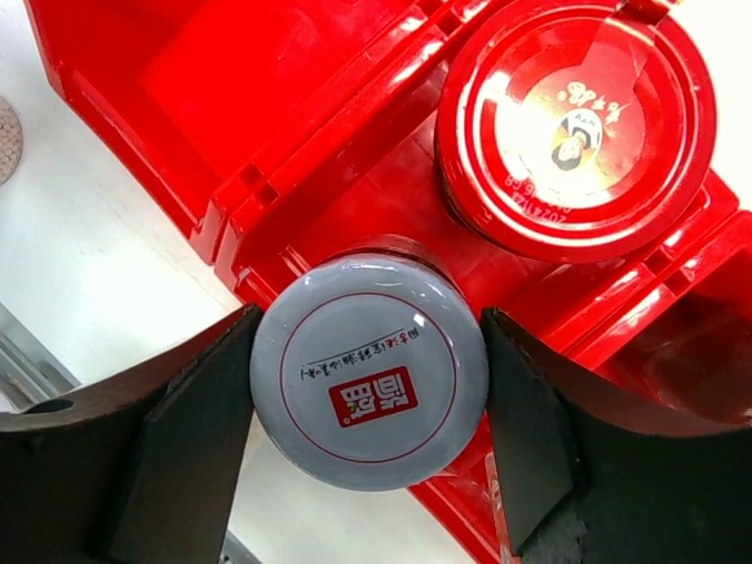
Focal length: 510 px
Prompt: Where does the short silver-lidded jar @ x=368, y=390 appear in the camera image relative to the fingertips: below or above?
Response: Below

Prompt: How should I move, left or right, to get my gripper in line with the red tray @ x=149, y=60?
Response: Left

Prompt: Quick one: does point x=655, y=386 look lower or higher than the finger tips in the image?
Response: Lower

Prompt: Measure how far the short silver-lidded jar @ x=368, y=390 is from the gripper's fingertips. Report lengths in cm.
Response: About 3.2 cm

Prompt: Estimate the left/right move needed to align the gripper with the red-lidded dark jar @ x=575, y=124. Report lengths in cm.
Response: Right 4.8 cm

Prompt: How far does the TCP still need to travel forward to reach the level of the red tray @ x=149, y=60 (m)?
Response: About 0.159 m

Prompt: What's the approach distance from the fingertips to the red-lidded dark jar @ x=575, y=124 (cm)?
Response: About 1.6 cm

